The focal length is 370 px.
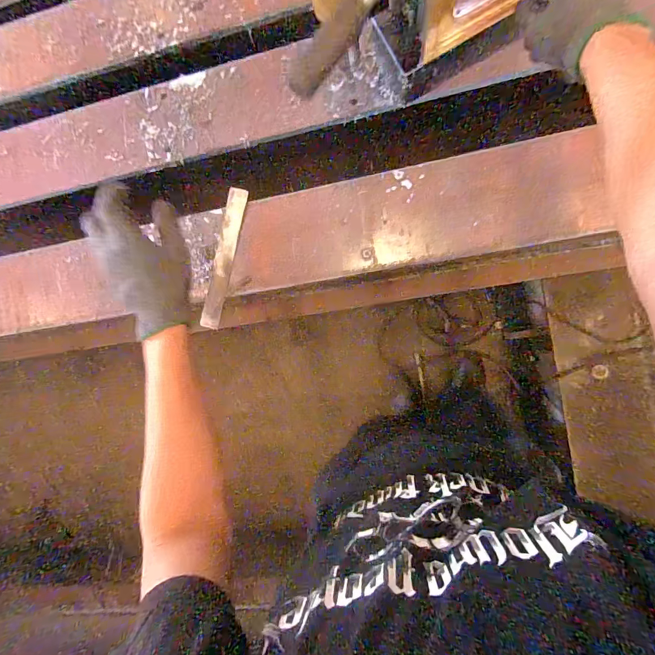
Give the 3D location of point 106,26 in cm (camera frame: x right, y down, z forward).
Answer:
(-40.7, -55.3, 69.8)

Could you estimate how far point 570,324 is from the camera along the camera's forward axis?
0.370m

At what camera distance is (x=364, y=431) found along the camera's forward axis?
1.410ft

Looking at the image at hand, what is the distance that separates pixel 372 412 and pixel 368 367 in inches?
2.20

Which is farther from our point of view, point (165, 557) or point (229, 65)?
point (229, 65)

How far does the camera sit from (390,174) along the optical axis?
1.928 feet

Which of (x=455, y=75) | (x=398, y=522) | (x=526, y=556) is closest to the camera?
(x=526, y=556)

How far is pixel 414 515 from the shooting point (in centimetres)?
32.5

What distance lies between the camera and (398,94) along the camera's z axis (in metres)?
0.592

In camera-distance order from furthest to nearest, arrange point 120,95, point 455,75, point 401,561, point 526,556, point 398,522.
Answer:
point 120,95
point 455,75
point 398,522
point 401,561
point 526,556

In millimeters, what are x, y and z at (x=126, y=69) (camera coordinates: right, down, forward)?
(-367, -469, 689)

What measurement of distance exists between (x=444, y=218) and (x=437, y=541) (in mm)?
447

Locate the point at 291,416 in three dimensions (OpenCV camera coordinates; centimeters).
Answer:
(-4.3, 10.6, 43.3)

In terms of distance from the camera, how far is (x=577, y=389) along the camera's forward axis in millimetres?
334

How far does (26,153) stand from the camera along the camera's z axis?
69.9 cm

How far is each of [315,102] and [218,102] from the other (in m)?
0.170

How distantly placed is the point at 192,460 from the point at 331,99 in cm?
58.0

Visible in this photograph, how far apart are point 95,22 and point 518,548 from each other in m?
1.011

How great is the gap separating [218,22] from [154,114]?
0.640 ft

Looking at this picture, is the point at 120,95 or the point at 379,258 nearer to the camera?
the point at 379,258

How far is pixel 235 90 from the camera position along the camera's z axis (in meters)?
0.640

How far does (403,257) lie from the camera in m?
0.578
